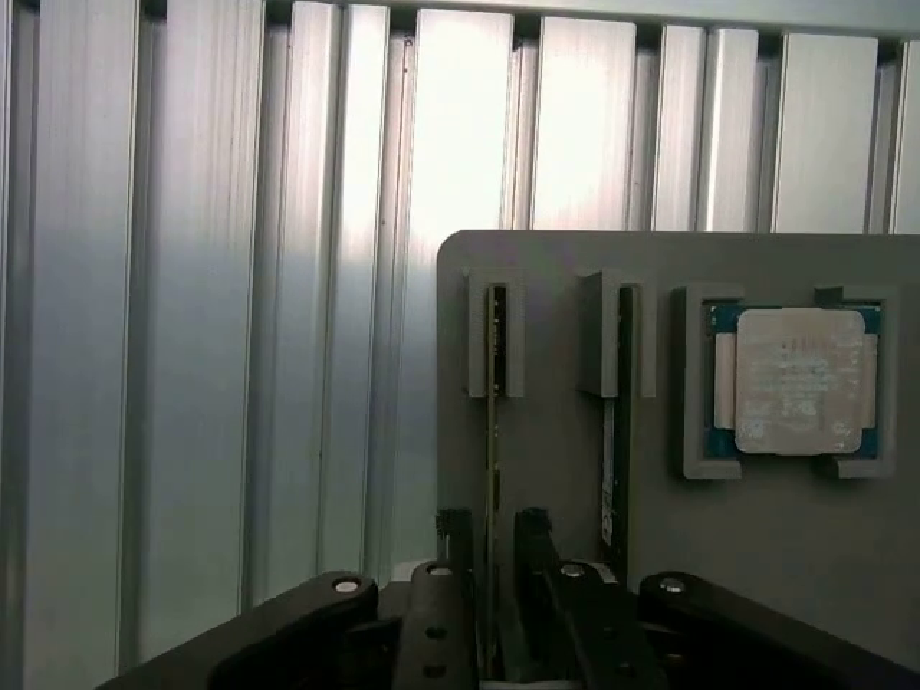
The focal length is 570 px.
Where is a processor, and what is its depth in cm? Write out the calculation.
Position in the image: (798, 383)
Edges: (712, 380), (875, 382)
Size in pixels = sqrt((875 - 712)^2 + (382 - 380)^2) = 163 px
Actual size ≈ 4.9 cm
Distance = focal length * actual size / size in pixels = 570 * 4.9 / 163 = 17.1 cm
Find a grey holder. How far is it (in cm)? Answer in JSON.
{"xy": [762, 554], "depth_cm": 17.8}
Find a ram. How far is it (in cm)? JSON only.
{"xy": [496, 373], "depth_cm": 15.7}
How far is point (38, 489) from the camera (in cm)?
18.2
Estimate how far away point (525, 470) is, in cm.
17.6
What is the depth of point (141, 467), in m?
0.183
